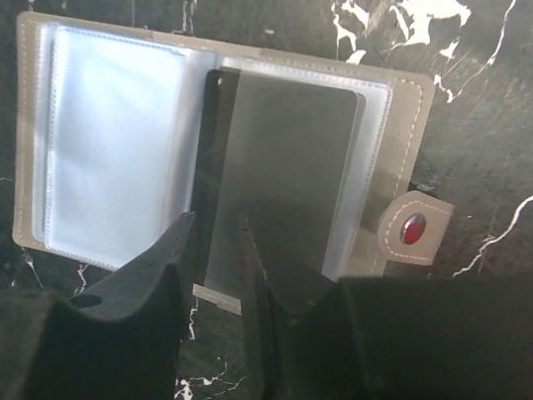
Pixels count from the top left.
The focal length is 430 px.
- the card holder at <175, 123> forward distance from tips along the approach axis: 0.034 meters
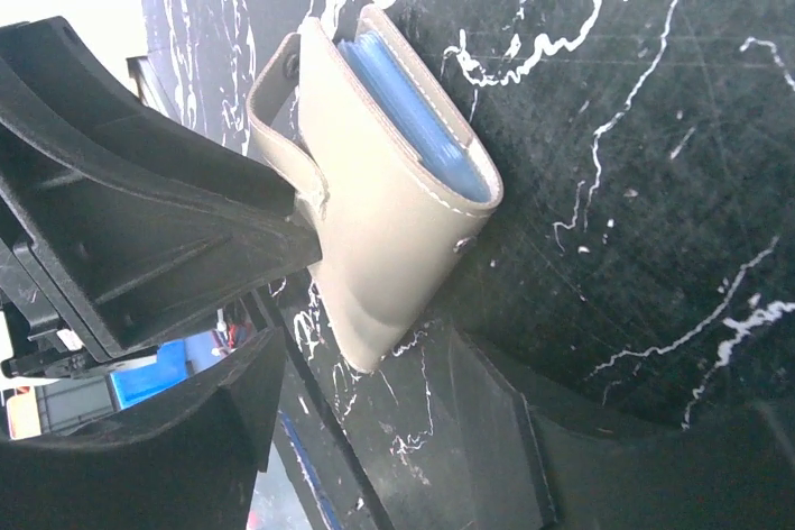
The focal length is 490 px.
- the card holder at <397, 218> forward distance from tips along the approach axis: 0.011 meters
